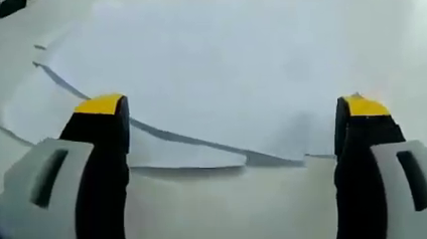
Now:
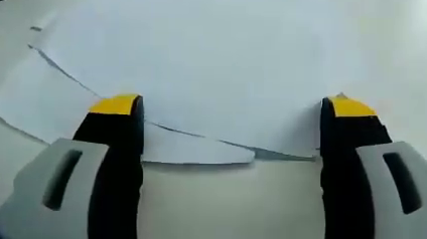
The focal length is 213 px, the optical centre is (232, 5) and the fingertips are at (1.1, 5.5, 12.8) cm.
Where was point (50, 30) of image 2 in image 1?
[54, 48]
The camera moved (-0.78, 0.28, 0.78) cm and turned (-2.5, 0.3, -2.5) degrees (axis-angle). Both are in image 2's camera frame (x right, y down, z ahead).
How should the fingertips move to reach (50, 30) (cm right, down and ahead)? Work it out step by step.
In image 1: (54, 48)
Lens distortion: too large to triangulate
Depth ≈ 18.9 cm
Right of the camera ≈ -22.3 cm
Down from the camera ≈ 3.1 cm
From the fingertips = (right, down, depth) − fingertips = (-22.3, 3.1, 18.9) − (1.1, 5.5, 12.8) = (-23.4, -2.4, 6.1) cm
Between the fingers? no
